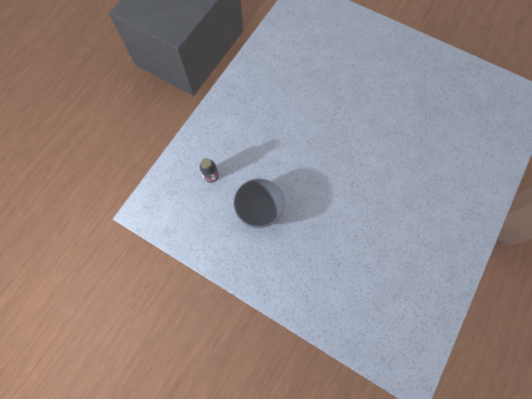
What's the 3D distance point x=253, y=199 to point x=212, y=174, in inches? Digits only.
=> 6.0
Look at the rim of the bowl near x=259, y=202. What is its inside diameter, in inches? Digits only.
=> 5.8
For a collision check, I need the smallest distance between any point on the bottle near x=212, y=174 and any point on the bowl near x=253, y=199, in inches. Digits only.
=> 3.7
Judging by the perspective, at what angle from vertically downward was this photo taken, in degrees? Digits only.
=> 18
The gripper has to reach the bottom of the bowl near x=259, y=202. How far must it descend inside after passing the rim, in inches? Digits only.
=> 2.6
